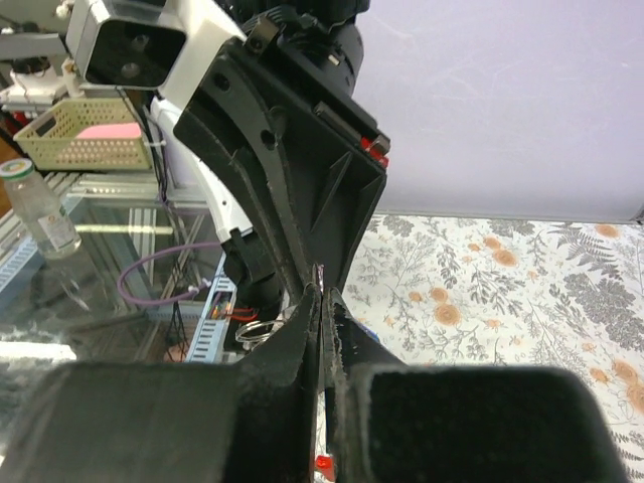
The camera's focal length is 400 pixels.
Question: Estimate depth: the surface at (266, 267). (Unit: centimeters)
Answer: Roughly 51.8 centimeters.

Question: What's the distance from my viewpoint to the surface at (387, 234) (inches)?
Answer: Roughly 29.0 inches.

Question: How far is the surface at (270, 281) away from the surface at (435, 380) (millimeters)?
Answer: Roughly 541 millimeters.

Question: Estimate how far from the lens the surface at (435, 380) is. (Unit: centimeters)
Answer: Roughly 3.3 centimeters.

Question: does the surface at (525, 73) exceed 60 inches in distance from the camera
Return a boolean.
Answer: False

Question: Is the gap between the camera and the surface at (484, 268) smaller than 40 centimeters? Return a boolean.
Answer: False

